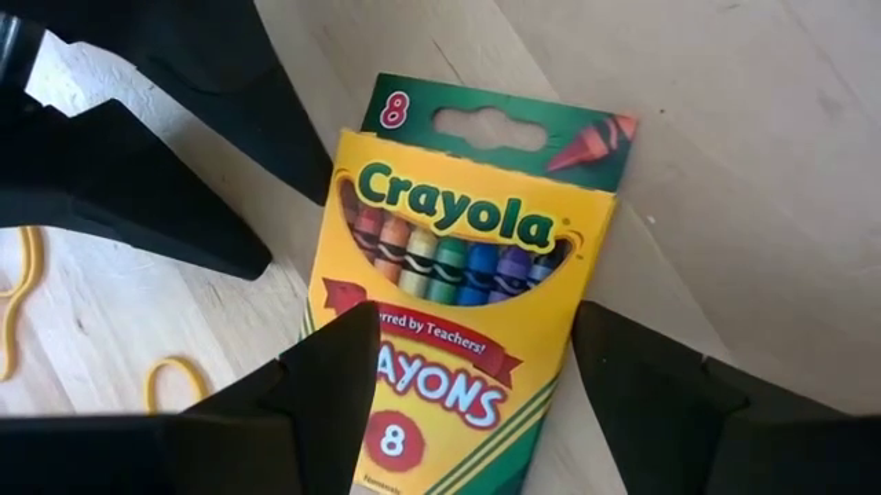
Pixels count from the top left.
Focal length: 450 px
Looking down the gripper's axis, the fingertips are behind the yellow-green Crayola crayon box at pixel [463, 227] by 0.8 cm.
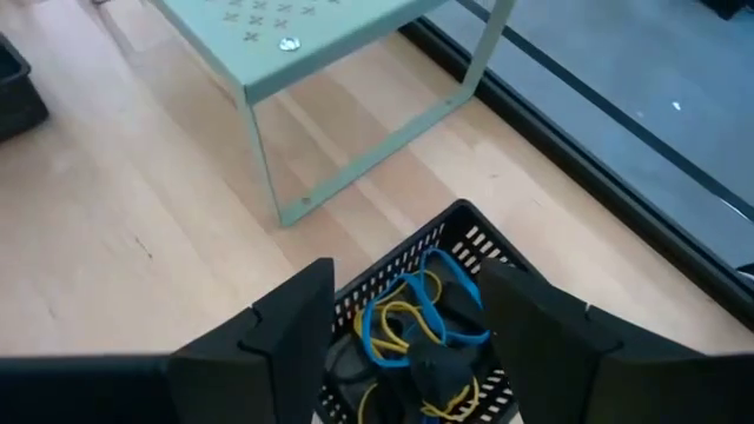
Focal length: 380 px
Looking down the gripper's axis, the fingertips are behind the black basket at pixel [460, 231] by 15.4 cm.
